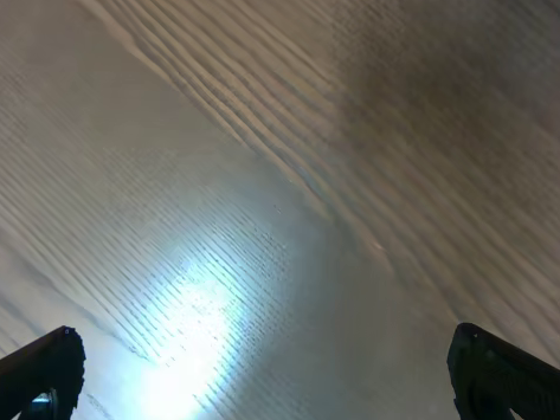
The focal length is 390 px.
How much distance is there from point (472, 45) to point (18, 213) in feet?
1.216

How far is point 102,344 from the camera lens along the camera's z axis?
309mm

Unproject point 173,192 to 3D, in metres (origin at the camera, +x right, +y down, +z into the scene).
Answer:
(-0.083, -0.014, 0.294)

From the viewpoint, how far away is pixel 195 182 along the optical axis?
0.292 metres

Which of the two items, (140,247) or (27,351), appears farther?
(140,247)

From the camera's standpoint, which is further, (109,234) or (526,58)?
(109,234)

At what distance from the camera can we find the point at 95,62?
0.957 feet

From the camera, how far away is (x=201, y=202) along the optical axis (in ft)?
0.960

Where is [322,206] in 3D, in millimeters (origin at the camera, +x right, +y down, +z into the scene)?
(31, -3, 285)

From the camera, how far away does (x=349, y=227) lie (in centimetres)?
28.5

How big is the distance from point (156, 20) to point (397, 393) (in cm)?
33.5

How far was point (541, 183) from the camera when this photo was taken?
272 mm

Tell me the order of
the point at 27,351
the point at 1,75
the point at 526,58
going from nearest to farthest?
the point at 27,351
the point at 526,58
the point at 1,75

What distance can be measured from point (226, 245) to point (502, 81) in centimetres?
22.5

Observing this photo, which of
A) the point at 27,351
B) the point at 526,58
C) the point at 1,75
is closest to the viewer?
the point at 27,351

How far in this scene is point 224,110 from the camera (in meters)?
0.286

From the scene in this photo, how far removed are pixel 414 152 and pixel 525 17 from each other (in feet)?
0.368

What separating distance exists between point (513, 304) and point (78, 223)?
334mm

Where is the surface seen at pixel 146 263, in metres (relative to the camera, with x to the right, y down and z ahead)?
(-0.107, 0.042, 0.300)

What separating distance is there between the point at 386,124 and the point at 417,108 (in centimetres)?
2.4

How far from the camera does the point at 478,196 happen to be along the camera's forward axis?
27.6cm

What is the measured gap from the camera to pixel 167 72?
28.8cm

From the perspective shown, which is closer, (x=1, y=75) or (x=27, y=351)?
(x=27, y=351)
